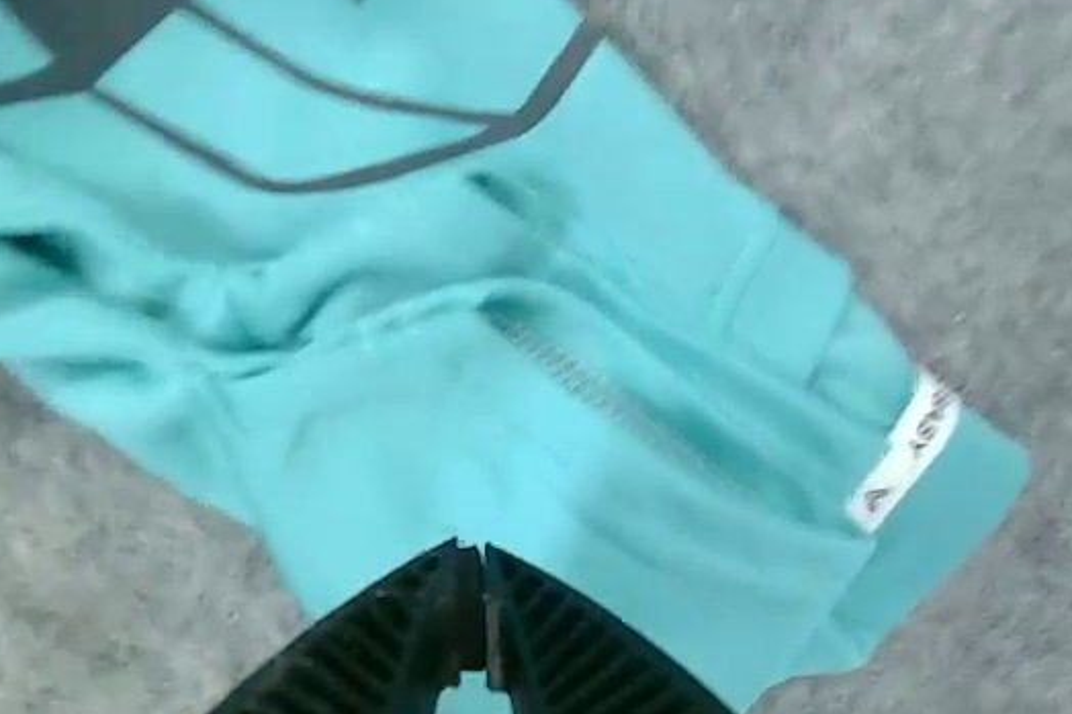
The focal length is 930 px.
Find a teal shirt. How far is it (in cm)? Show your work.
Location: (516, 377)
Opposite edges: (267, 543), (589, 20)
Size in pixels = sqrt((589 - 267)**2 + (543 - 20)**2) = 614 px
True size ~ 11.4 cm
Distance from the camera = focal length * true size / size in pixels = 930 * 11.4 / 614 = 17.3 cm
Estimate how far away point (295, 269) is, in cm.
16.9
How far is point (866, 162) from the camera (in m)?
0.18
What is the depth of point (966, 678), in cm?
22.7
